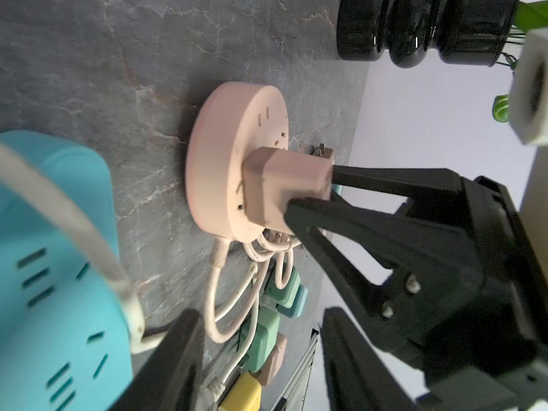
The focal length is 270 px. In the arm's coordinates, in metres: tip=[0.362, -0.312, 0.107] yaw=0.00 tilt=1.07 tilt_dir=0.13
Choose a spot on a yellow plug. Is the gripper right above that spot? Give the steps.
Yellow plug: pixel (248, 391)
Where the gripper would land: (109, 248)
Offset right in the image ≈ 0.098 m
Offset up in the image ≈ -0.222 m
Image right, in the arm's axes = (cos(yaw), sin(yaw)) = (cos(0.00), sin(0.00)) = (1.000, 0.000)
Image up, in the arm's axes = (-sin(yaw), cos(yaw)) = (0.000, 1.000)
Move = offset right × image right + offset up × image up = 0.098 × (1.000, 0.000) + (-0.222) × (0.000, 1.000) = (0.098, -0.222) m
New position = tip + move = (0.362, -0.312) + (0.098, -0.222) = (0.460, -0.534) m
Distance to move = √(0.098² + (-0.222)²) = 0.243 m
Lined up (within 0.02 m)? 0.243 ≥ 0.02, so no
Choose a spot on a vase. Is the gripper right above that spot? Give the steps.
Vase: pixel (460, 22)
Where the gripper would land: (109, 248)
Offset right in the image ≈ 0.337 m
Offset up in the image ≈ 0.117 m
Image right, in the arm's axes = (cos(yaw), sin(yaw)) = (cos(0.00), sin(0.00)) = (1.000, 0.000)
Image up, in the arm's axes = (-sin(yaw), cos(yaw)) = (0.000, 1.000)
Move = offset right × image right + offset up × image up = 0.337 × (1.000, 0.000) + 0.117 × (0.000, 1.000) = (0.337, 0.117) m
New position = tip + move = (0.362, -0.312) + (0.337, 0.117) = (0.699, -0.195) m
Distance to move = √(0.337² + 0.117²) = 0.357 m
Lined up (within 0.02 m)? 0.357 ≥ 0.02, so no
